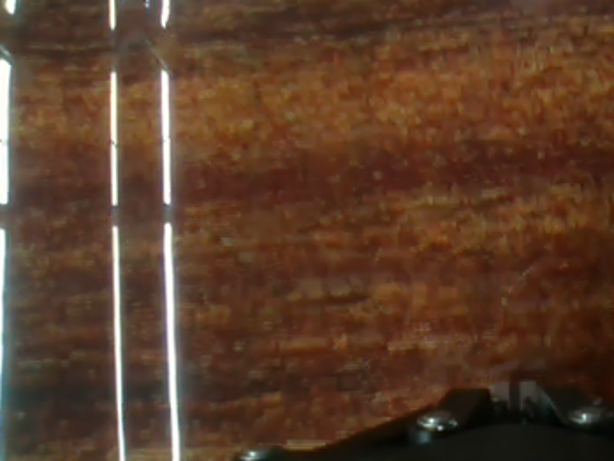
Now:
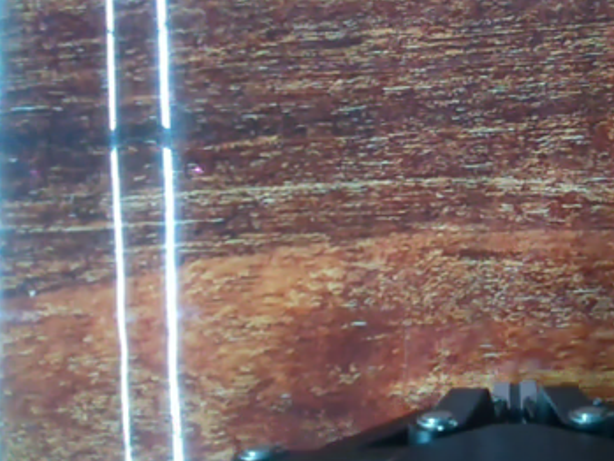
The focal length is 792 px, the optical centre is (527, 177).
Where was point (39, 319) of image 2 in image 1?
out of view
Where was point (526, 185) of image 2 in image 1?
hidden
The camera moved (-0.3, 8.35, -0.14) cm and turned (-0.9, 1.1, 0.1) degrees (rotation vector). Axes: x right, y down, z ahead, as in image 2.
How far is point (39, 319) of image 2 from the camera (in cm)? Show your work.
Match in image 1: out of view, so can't triangulate
Estimated depth ~ 26.9 cm
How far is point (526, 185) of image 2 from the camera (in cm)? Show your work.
Match in image 1: hidden, so can't triangulate
Estimated depth ~ 26.6 cm
